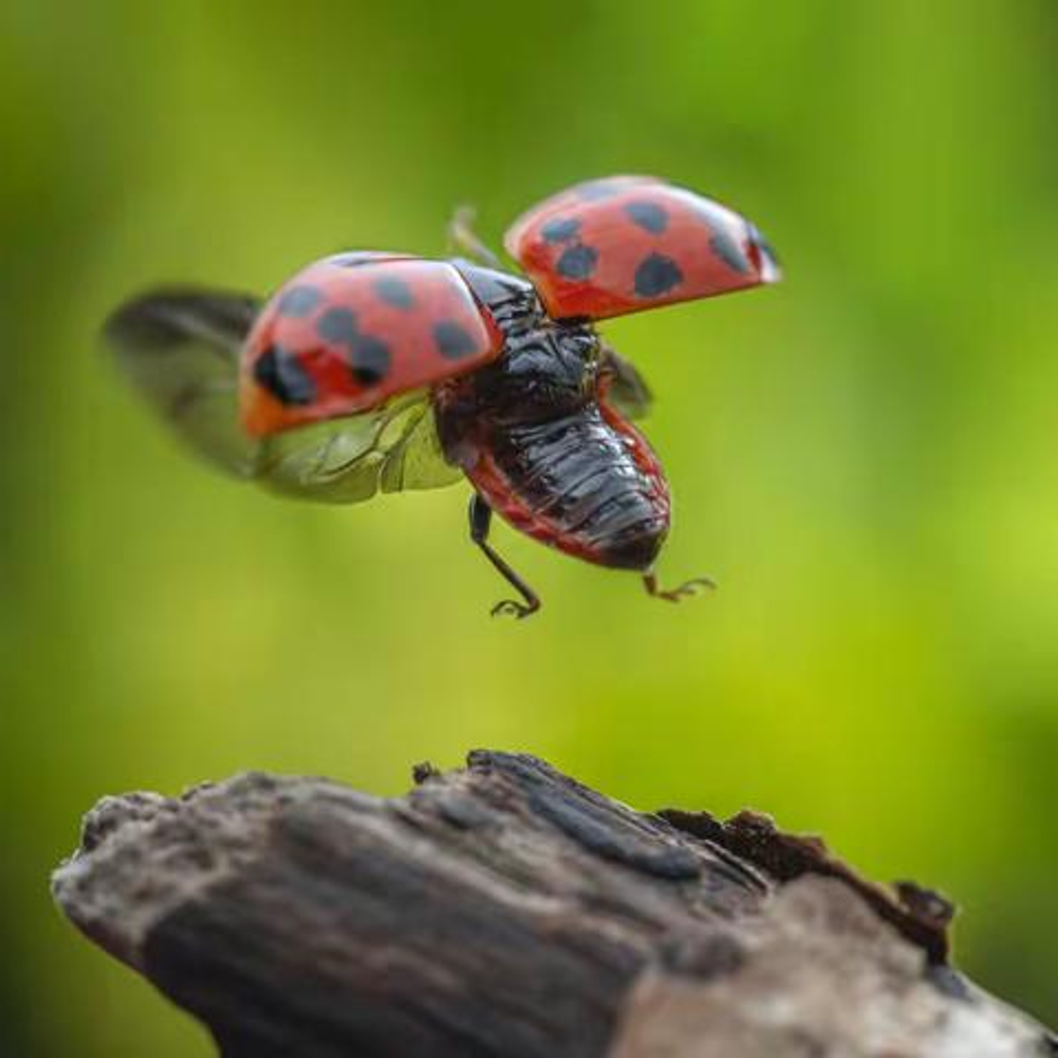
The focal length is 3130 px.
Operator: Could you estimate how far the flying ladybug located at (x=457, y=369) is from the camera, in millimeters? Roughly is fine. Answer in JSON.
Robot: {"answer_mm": 59}
